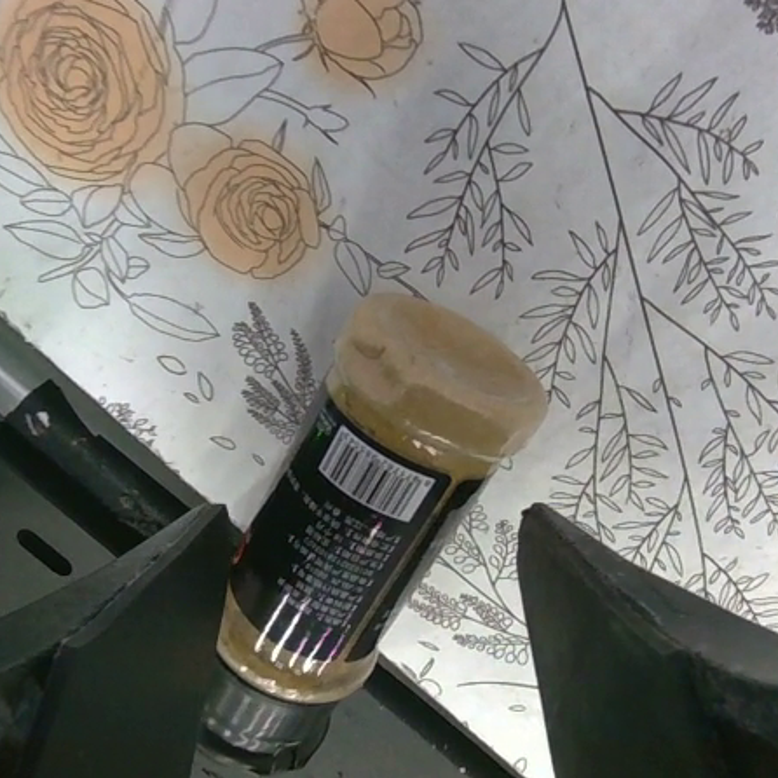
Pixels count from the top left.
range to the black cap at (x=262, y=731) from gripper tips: 5.4 centimetres.
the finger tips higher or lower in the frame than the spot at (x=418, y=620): Higher.
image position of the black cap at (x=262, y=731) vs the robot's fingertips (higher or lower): Lower.
